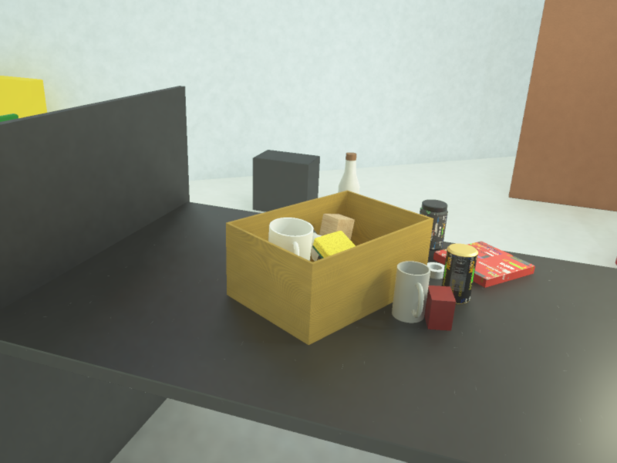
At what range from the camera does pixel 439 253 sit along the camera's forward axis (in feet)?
4.68

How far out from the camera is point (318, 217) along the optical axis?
4.424 feet

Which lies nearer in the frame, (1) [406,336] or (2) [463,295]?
(1) [406,336]

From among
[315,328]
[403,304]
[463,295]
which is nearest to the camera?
[315,328]

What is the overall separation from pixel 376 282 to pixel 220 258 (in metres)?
0.44

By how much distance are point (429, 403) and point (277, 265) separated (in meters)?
0.37

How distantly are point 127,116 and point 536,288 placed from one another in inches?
43.40

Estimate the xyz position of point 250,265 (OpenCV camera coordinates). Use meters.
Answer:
(-0.119, 0.069, 1.127)

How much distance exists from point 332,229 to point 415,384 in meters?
0.43

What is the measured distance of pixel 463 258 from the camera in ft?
3.86

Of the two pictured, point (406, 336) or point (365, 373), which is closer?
point (365, 373)

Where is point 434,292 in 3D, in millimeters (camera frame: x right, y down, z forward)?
(258, 124, 1126)

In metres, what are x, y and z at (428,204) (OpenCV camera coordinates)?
(0.319, -0.071, 1.466)

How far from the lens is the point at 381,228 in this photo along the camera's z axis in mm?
1345

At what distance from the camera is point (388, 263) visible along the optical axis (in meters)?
1.16

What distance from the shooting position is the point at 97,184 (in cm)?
134.7

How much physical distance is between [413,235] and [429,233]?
0.06 metres

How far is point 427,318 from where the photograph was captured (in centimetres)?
112.9

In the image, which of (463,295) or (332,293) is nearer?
(332,293)

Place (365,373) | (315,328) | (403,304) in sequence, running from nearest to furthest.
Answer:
(365,373)
(315,328)
(403,304)

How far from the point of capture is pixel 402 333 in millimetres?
1100

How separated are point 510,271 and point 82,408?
1141 millimetres

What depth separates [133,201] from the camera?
149.9cm
